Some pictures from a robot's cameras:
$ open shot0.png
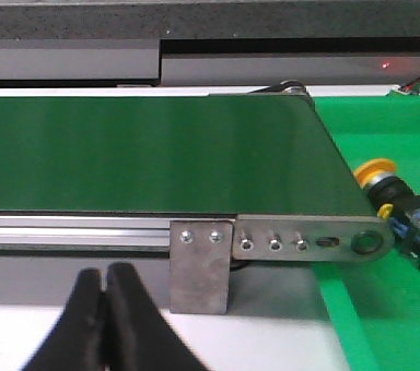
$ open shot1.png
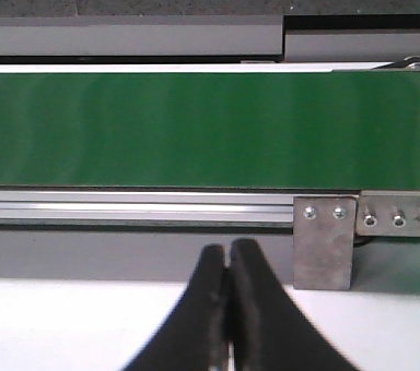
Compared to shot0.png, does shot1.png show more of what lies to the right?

no

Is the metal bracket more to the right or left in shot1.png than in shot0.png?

right

